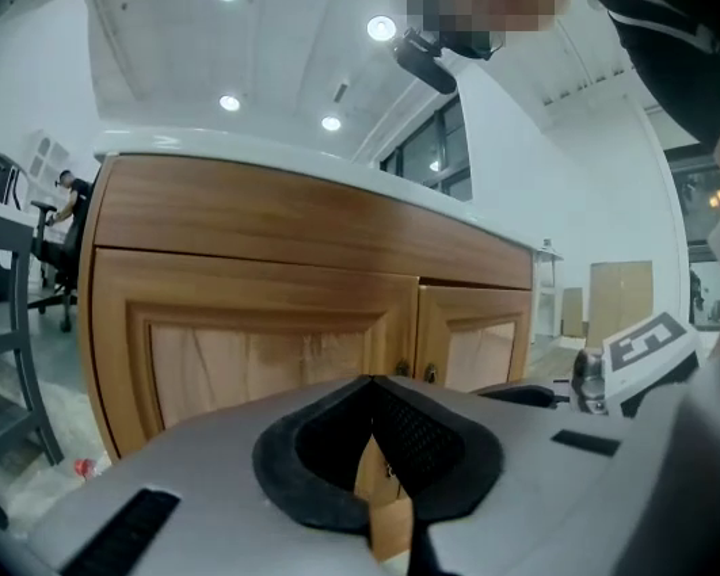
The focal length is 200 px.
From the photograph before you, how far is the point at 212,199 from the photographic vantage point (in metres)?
0.12

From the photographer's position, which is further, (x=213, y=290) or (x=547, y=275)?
(x=547, y=275)

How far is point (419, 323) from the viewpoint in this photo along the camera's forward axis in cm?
19.3

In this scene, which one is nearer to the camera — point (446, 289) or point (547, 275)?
point (446, 289)

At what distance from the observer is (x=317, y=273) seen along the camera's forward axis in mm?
154

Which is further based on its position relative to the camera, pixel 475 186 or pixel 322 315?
pixel 475 186

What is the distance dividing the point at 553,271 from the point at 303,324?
231.5 cm

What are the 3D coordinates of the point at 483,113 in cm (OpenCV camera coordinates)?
(191.8, -272.7, 222.4)

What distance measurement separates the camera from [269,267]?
13.9cm

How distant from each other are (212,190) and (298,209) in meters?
0.07

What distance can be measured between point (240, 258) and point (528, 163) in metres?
3.13

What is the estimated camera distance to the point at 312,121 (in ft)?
13.83

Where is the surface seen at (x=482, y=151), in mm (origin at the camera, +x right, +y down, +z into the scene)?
(1826, -2047, 2382)

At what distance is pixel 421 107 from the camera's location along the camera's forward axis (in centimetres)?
338.1

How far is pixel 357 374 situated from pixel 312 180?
16.7cm

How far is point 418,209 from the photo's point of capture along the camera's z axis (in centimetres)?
19.2

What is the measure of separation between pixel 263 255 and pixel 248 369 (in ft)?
0.28

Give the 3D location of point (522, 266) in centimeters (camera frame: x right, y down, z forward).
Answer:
(27.6, -3.4, 28.8)

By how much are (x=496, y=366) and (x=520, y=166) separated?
9.753 feet

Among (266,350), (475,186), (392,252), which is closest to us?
(266,350)

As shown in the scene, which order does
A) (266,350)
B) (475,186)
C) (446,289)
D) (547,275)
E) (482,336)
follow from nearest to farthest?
1. (266,350)
2. (446,289)
3. (482,336)
4. (547,275)
5. (475,186)

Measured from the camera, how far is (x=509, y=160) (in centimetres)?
202.8

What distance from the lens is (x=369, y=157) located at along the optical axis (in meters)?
5.42
